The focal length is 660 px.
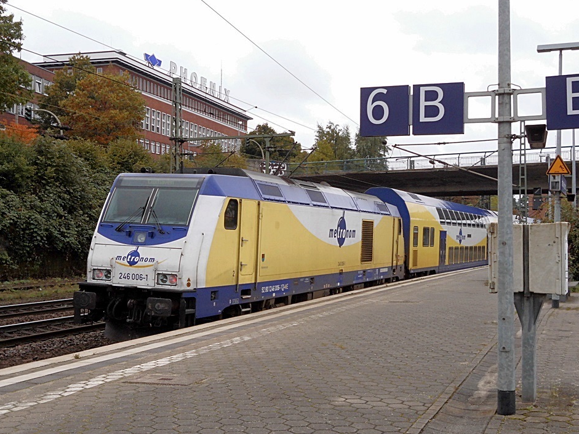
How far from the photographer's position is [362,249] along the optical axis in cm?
1868

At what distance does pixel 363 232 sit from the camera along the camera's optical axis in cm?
1885

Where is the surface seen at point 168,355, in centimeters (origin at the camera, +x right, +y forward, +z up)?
(-152, 831, -174)

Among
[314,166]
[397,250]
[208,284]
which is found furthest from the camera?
[314,166]

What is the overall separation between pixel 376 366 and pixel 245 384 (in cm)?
174

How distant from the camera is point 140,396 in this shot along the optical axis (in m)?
6.28

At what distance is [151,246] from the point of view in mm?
10956

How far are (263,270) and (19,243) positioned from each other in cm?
1393

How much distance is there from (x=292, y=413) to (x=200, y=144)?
6573 centimetres

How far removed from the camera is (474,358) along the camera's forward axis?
27.3 ft

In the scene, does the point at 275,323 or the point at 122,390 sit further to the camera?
the point at 275,323

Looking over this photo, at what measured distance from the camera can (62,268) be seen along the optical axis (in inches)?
1012

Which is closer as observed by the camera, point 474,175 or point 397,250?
point 397,250

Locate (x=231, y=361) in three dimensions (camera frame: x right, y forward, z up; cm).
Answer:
(-70, 788, -173)

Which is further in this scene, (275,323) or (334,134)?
(334,134)

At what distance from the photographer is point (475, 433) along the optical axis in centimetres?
535

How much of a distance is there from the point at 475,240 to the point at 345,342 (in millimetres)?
26514

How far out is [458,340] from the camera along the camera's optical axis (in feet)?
31.6

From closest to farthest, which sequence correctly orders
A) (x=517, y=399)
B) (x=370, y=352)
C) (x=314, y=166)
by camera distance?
1. (x=517, y=399)
2. (x=370, y=352)
3. (x=314, y=166)

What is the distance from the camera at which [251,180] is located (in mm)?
12582

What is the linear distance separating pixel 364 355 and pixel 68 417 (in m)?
3.95

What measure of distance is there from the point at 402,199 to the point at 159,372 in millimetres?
17026

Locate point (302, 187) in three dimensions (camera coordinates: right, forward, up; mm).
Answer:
(299, 15239, 690)
